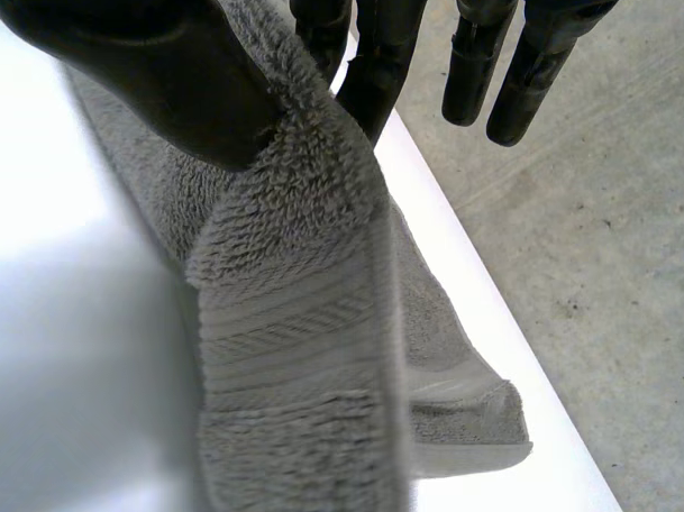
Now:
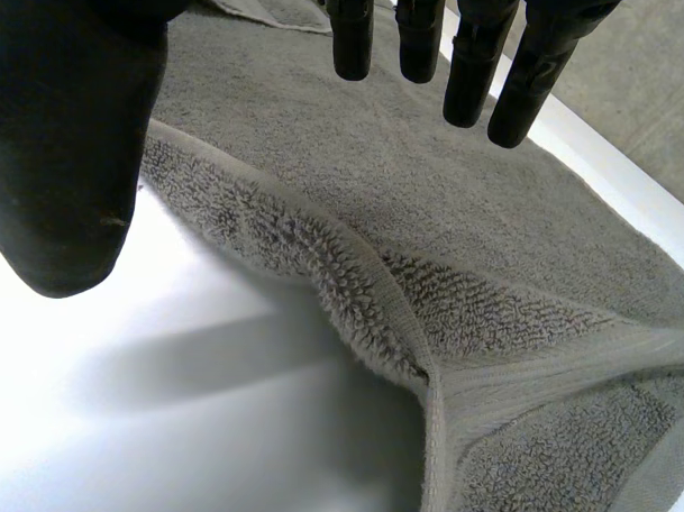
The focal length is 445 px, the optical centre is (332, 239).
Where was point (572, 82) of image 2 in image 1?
[430, 134]
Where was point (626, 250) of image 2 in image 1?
[415, 289]
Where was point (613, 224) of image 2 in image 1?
[414, 263]
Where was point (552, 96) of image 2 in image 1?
[411, 138]
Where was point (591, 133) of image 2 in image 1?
[432, 181]
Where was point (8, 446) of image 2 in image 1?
out of view
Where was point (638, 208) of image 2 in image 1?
[444, 256]
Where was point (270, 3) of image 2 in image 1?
out of view
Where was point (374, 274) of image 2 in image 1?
moved
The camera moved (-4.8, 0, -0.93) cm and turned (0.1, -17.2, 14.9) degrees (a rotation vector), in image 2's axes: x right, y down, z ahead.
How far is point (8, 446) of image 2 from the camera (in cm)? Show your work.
Match in image 1: out of view, so can't triangulate
Depth by eye ≈ 11.8 cm
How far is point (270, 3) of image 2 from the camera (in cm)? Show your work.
Match in image 1: out of view, so can't triangulate
Depth by eye ≈ 39.9 cm
